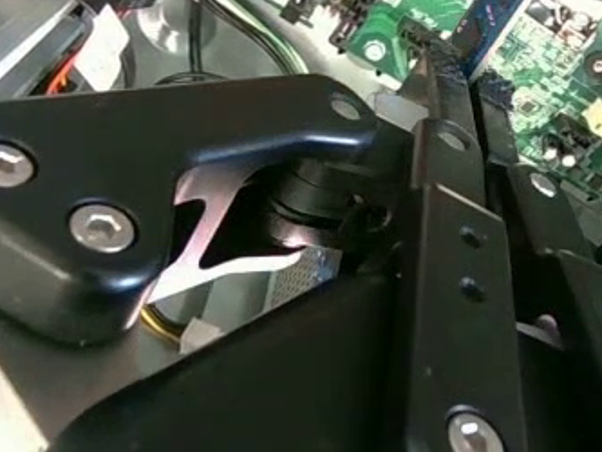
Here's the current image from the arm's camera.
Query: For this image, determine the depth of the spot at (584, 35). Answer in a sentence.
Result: The camera is separated from the spot at (584, 35) by 249 mm.
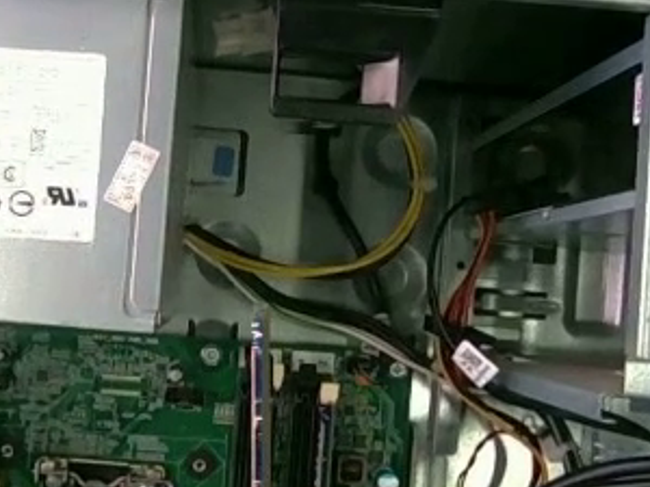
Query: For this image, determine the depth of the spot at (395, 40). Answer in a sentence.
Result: The camera is separated from the spot at (395, 40) by 201 mm.
